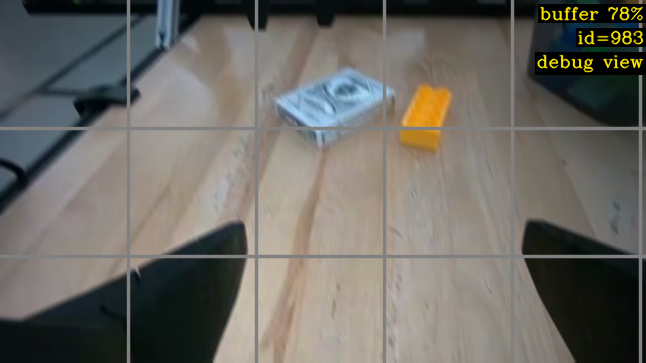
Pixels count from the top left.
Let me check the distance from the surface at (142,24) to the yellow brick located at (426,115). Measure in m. approx. 0.472 m
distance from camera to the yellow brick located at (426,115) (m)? approx. 0.316 m
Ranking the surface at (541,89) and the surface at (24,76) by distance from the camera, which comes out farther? the surface at (24,76)
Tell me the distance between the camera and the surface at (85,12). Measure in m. approx. 0.600 m
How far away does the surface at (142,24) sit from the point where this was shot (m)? approx. 0.576 m
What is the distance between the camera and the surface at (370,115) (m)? approx. 0.344 m
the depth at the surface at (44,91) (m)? approx. 2.079 m
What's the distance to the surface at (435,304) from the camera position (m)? approx. 0.217 m
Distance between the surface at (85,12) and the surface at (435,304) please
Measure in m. approx. 0.661 m
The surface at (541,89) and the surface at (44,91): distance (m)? approx. 2.423 m
